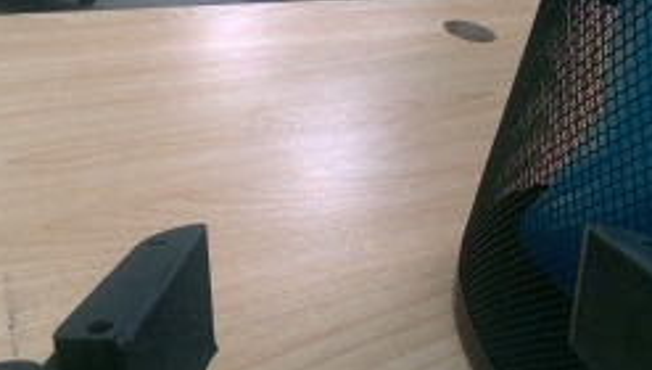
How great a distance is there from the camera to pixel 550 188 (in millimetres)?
184

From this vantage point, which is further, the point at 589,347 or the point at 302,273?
the point at 302,273

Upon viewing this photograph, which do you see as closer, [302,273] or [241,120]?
[302,273]

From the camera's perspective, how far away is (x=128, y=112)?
337mm

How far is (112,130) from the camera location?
0.320m

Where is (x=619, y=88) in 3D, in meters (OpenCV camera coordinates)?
(0.081, -0.026, 0.158)

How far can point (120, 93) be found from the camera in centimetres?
35.2

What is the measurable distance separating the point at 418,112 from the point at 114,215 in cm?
21.2

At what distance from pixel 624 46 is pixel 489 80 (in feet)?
0.988

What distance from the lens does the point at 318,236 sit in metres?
0.274

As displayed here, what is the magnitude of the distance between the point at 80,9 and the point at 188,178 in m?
1.725

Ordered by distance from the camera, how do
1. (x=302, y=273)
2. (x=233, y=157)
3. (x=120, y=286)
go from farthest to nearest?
(x=233, y=157) > (x=302, y=273) > (x=120, y=286)

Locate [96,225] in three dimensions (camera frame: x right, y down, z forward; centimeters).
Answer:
(-10.3, 1.9, 25.9)

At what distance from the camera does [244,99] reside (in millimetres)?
370

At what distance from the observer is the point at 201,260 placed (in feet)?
0.324

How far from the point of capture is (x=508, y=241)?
0.205 m

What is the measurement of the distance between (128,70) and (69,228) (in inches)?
6.06

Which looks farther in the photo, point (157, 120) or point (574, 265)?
point (157, 120)

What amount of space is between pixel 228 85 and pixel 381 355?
8.71 inches

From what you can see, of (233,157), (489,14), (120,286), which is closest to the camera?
(120,286)

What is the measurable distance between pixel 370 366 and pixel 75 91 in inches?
9.64

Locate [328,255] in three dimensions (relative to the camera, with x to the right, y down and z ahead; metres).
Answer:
(0.001, 0.033, 0.265)

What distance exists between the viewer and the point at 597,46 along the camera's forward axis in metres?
0.164
